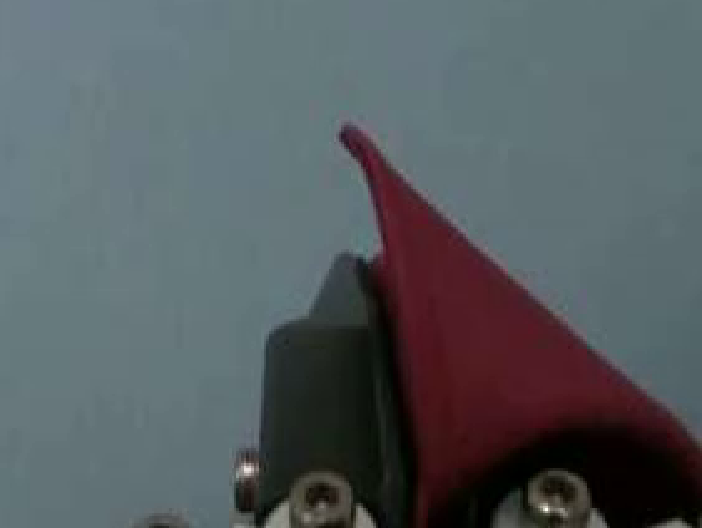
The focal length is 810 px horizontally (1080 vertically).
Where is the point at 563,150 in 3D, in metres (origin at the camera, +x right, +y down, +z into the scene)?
(0.122, -0.048, 0.474)

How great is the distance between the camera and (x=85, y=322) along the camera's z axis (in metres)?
0.43

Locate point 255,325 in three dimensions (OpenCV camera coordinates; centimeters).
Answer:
(-5.6, 2.7, 45.5)

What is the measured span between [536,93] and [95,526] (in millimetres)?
317

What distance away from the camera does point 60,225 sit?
1.356 ft

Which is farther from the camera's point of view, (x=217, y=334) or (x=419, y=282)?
(x=217, y=334)

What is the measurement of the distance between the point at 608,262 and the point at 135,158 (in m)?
0.29

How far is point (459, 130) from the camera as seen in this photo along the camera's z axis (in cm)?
45.5

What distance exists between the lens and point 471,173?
18.25 inches

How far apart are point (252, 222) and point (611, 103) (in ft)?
0.70

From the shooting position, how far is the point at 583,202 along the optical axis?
0.49 metres

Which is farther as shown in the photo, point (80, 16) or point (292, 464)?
point (80, 16)

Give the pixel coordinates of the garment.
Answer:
[496,374]

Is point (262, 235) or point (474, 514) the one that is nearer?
point (474, 514)

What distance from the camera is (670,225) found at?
1.664 ft

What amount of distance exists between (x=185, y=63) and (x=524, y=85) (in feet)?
0.61

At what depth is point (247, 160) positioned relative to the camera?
0.43m

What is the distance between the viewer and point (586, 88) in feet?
1.53
